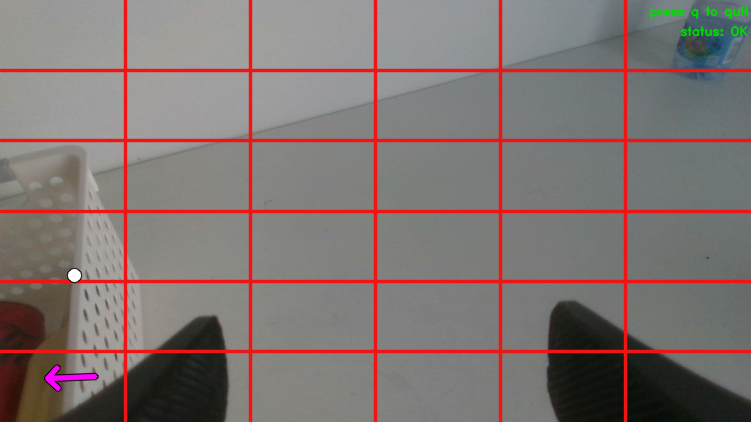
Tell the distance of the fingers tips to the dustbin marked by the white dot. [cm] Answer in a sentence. Distance from the claw tips to the dustbin marked by the white dot is estimated at 26.8 centimetres.
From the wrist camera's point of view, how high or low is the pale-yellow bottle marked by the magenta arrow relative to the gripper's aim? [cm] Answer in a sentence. The up/down offset of the pale-yellow bottle marked by the magenta arrow from the tool axis, in the gripper's own frame, is 15.7 centimetres down.
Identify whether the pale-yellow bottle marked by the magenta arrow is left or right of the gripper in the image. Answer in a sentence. Relative to my fingers, the pale-yellow bottle marked by the magenta arrow is on my left.
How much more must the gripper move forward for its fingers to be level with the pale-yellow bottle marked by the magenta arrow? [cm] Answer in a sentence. Counting only the direction the gripper points, the pale-yellow bottle marked by the magenta arrow is ahead of the jaw tips by 18.9 centimetres.
